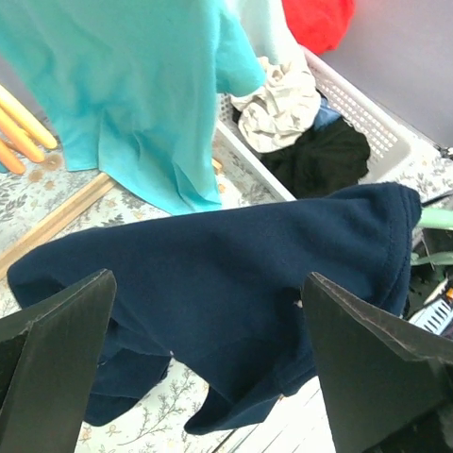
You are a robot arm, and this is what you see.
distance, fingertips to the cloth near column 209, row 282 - 4 cm
